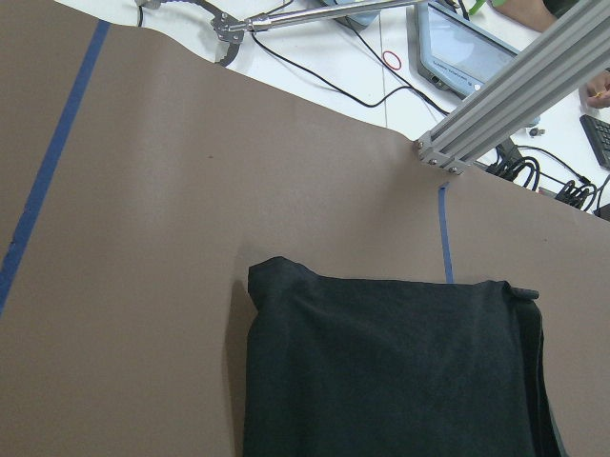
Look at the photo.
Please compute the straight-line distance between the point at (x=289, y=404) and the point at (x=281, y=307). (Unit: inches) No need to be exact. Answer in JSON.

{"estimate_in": 3}

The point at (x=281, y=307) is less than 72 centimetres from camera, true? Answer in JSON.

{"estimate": true}

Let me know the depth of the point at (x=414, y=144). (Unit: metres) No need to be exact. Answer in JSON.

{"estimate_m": 0.55}

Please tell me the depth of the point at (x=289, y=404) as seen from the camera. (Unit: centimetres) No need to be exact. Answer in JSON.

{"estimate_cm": 34}

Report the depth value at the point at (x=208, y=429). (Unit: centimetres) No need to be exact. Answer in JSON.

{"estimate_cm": 31}

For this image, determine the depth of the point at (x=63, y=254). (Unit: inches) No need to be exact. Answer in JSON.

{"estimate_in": 13}

